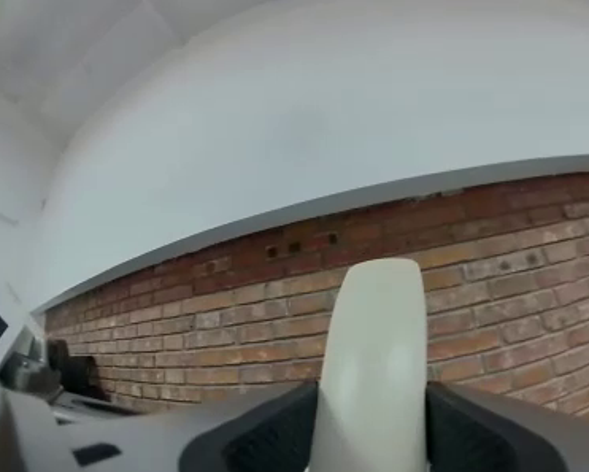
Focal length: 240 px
In this picture, how far from the camera is the handset @ (372, 417)? Answer: 0.070 m
In this picture, how far from the camera is pixel (315, 471)? Answer: 0.070 m
Estimate how far from the lens pixel (318, 62) is. Answer: 0.837 m
Pixel (230, 164) is less than 2 m from camera, true? Answer: yep
How far is pixel (273, 456) from where the picture was taken? Answer: 0.059 m
Depth estimate for pixel (384, 390), please. Answer: 0.073 m
is pixel (470, 340) closer than 0.28 m to the camera Answer: nope
